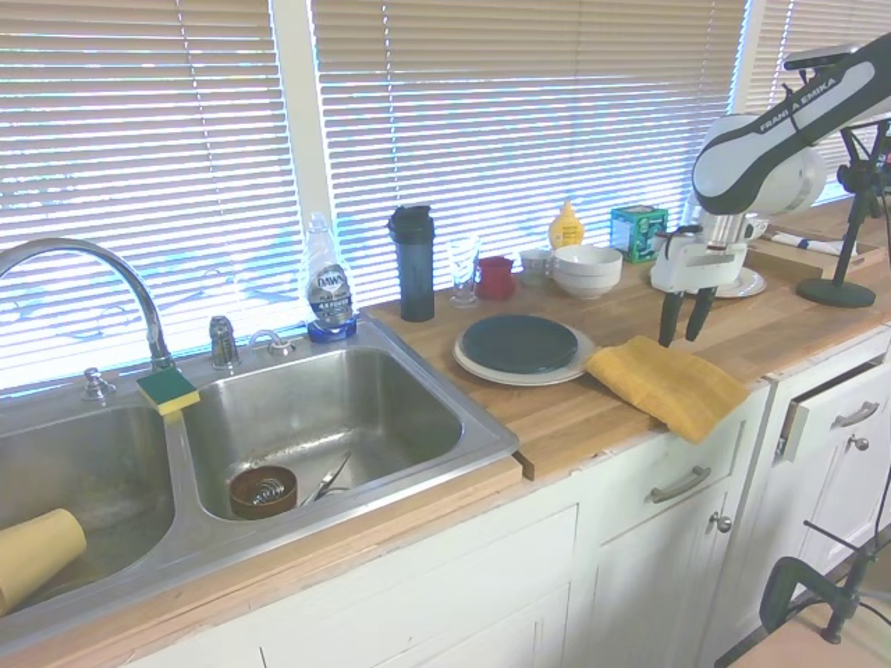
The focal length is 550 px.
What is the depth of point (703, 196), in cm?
70.8
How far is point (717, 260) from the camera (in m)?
0.867
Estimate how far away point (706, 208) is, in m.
0.722
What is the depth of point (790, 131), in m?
0.619
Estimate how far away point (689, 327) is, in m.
0.937
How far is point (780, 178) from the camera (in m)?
0.681
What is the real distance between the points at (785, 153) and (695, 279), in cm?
24.7
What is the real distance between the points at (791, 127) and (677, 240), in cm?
21.5
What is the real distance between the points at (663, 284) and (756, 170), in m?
0.207
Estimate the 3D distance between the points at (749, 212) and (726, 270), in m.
0.189
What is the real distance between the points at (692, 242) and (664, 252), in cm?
4.4
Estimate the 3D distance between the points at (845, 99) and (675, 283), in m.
0.305
